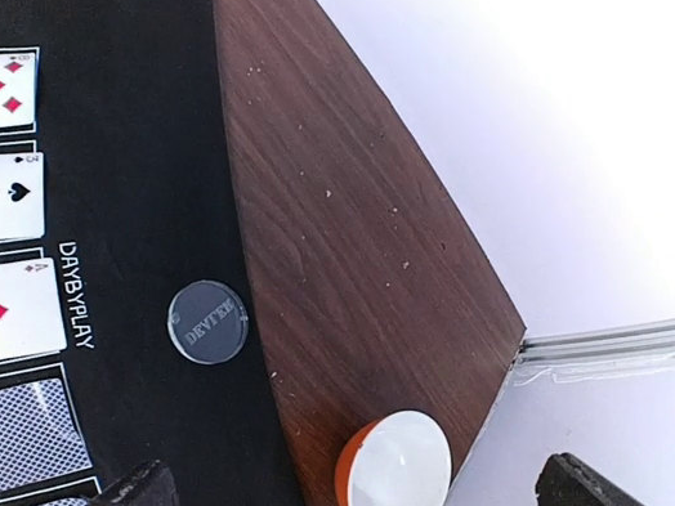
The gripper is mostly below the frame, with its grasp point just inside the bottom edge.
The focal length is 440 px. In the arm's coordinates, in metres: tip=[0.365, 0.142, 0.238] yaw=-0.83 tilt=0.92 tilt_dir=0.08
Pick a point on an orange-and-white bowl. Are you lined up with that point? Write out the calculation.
Orange-and-white bowl: at (394, 464)
Going straight down, the gripper lands at: (146, 410)
Offset right in the image ≈ 0.214 m
Offset up in the image ≈ -0.055 m
Image right, in the arm's axes = (cos(yaw), sin(yaw)) = (cos(-0.83), sin(-0.83)) = (0.675, -0.738)
Image up, in the arm's axes = (-sin(yaw), cos(yaw)) = (0.738, 0.675)
Move = offset right × image right + offset up × image up = 0.214 × (0.675, -0.738) + (-0.055) × (0.738, 0.675) = (0.104, -0.195) m
New position = tip + move = (0.365, 0.142) + (0.104, -0.195) = (0.469, -0.053) m
Distance to move = √(0.104² + (-0.195)²) = 0.221 m
Lined up (within 0.02 m)? 0.221 ≥ 0.02, so no
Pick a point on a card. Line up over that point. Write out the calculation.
Card: at (0, 310)
Going straight down, the gripper lands at: (146, 410)
Offset right in the image ≈ -0.104 m
Offset up in the image ≈ 0.056 m
Image right, in the arm's axes = (cos(yaw), sin(yaw)) = (cos(-0.83), sin(-0.83)) = (0.675, -0.738)
Image up, in the arm's axes = (-sin(yaw), cos(yaw)) = (0.738, 0.675)
Move = offset right × image right + offset up × image up = -0.104 × (0.675, -0.738) + 0.056 × (0.738, 0.675) = (-0.029, 0.115) m
New position = tip + move = (0.365, 0.142) + (-0.029, 0.115) = (0.336, 0.257) m
Distance to move = √((-0.029)² + 0.115²) = 0.119 m
Lined up already (within 0.02 m)? 0.119 ≥ 0.02, so no
